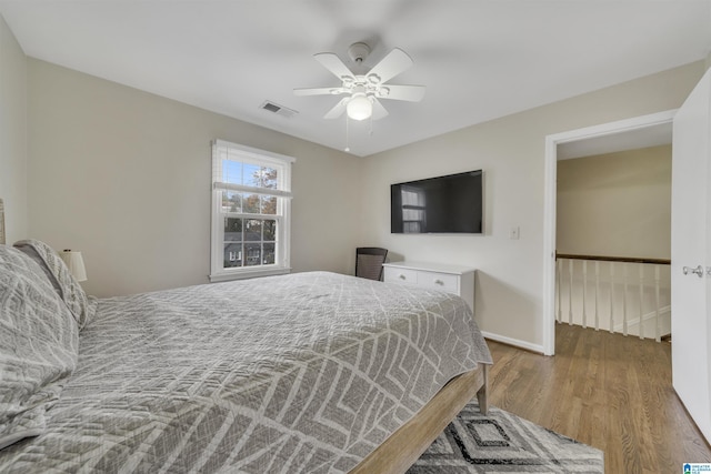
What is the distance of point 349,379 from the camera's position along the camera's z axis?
1.01 m

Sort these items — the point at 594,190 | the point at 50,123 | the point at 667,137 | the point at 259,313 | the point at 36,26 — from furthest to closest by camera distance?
the point at 594,190
the point at 667,137
the point at 50,123
the point at 36,26
the point at 259,313

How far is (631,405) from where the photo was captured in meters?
1.87

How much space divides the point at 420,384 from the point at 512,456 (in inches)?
29.1

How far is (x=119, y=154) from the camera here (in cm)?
234

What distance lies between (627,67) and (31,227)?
4.57 meters

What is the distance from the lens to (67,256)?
74.1 inches

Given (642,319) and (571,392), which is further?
(642,319)

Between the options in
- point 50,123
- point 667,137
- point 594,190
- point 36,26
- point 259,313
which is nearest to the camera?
point 259,313

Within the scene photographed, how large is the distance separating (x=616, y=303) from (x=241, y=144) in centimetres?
513

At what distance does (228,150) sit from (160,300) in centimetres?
187

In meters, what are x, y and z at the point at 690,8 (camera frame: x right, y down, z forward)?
(1.84, -1.26, 1.52)

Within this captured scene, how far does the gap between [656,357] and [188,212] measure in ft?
15.3

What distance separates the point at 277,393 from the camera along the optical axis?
815 mm

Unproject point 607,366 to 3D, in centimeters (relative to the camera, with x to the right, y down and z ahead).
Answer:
(219, 113, 241)

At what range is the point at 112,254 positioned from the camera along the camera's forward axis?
2318 millimetres

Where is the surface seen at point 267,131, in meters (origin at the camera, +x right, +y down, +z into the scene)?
(-1.04, -1.25, 3.27)

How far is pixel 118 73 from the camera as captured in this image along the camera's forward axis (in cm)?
221

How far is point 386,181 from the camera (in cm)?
409

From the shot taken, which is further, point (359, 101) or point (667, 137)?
point (667, 137)

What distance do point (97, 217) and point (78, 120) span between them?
0.76m

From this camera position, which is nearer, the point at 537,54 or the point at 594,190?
the point at 537,54

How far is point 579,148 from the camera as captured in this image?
11.4 ft
